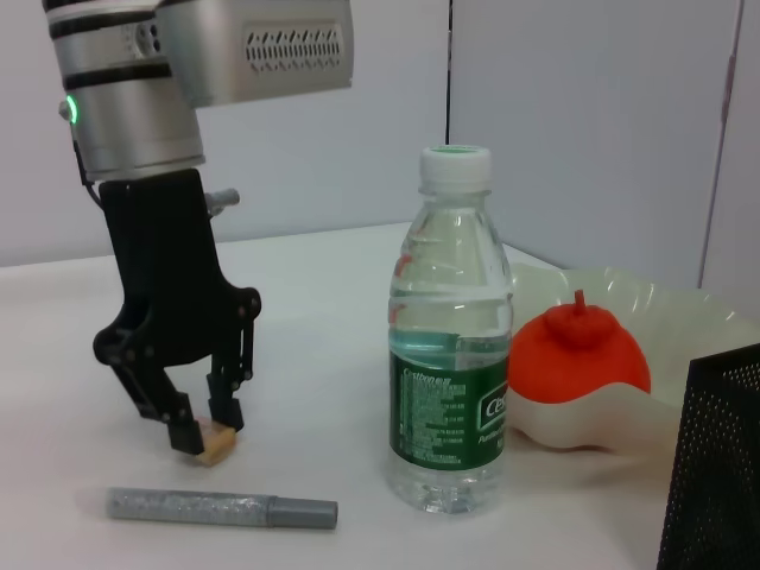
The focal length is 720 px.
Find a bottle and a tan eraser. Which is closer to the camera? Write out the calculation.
Bottle: at (449, 311), depth ≈ 32.3 cm
Tan eraser: at (220, 438), depth ≈ 40.2 cm
Depths: 32.3 < 40.2
Closer to the camera: bottle
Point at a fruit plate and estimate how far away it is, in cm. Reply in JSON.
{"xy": [679, 327], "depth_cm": 49.8}
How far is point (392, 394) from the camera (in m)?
0.354
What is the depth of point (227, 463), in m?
0.403
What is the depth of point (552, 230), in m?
0.754
